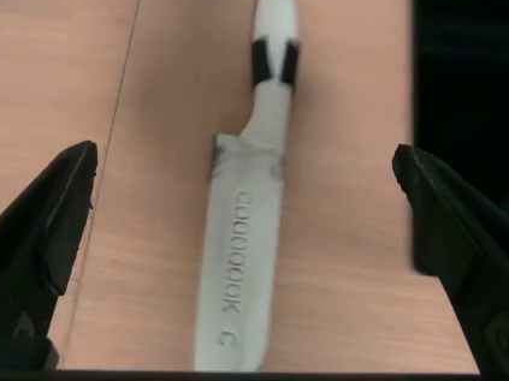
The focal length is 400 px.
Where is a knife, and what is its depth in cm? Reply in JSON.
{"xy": [250, 248], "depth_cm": 23.5}
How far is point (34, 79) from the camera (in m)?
0.286
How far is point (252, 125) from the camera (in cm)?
26.2
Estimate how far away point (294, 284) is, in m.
0.242
